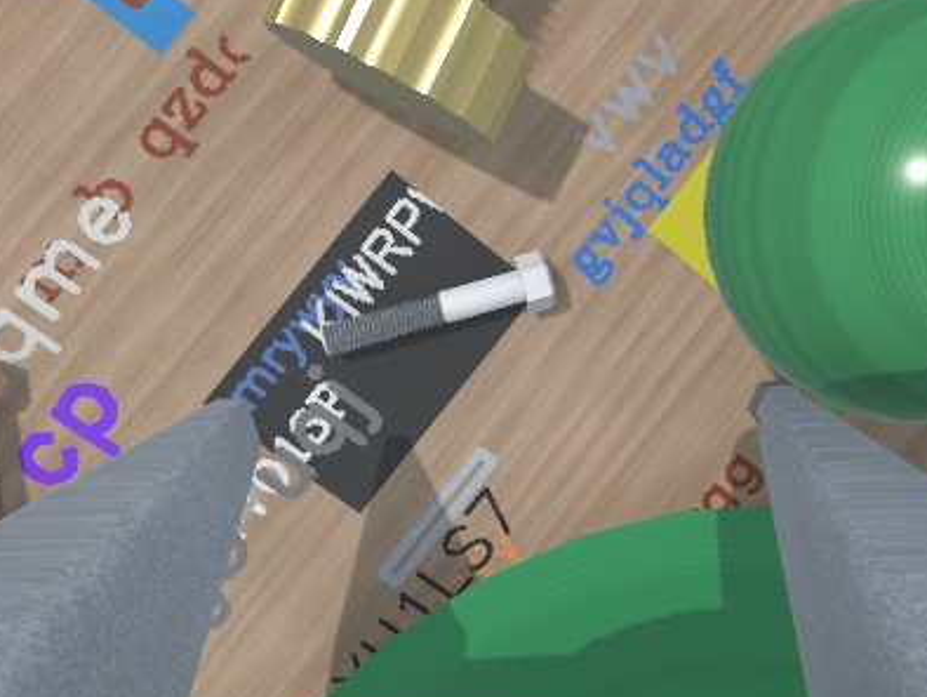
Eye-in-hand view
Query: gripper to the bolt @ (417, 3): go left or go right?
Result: left
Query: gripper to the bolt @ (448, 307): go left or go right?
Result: left
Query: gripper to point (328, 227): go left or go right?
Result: left
